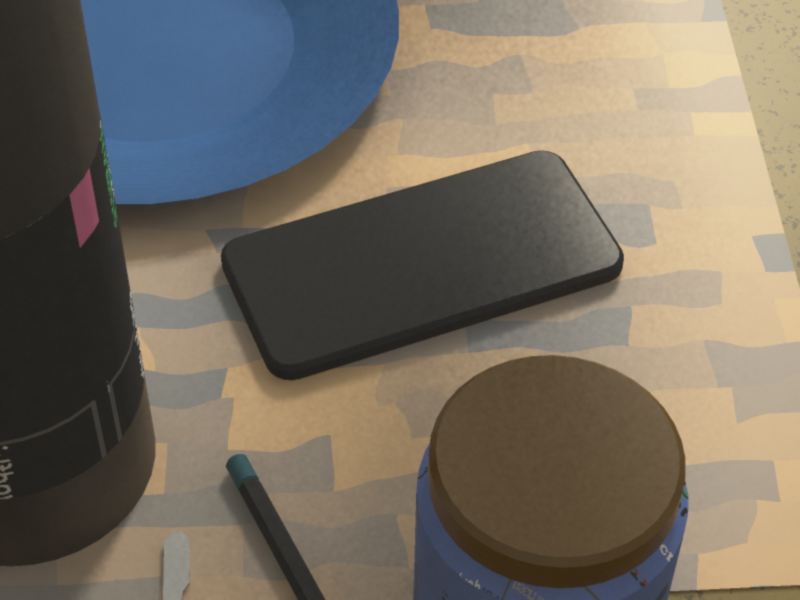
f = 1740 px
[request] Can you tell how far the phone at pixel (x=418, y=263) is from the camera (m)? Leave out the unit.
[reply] 0.649
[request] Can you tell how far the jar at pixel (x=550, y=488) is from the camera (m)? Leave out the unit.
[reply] 0.482
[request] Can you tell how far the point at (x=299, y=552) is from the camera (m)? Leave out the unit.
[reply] 0.573
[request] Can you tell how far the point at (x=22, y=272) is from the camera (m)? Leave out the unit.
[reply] 0.472
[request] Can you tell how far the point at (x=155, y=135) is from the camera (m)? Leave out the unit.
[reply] 0.697
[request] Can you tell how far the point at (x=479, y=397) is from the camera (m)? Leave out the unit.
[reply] 0.502
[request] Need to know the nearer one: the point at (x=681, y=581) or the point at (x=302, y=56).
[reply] point at (x=681, y=581)
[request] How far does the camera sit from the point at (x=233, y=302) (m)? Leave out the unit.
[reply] 0.647
